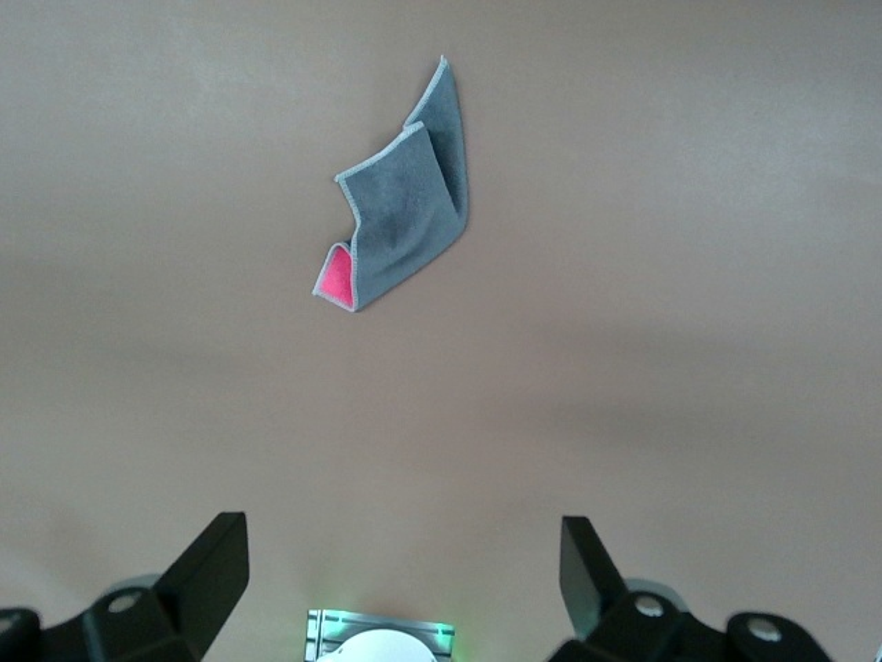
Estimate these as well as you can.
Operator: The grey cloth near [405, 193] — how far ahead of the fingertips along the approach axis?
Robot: Still 39.6 cm.
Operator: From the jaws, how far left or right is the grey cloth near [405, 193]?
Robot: 2.5 cm to the left, approximately.
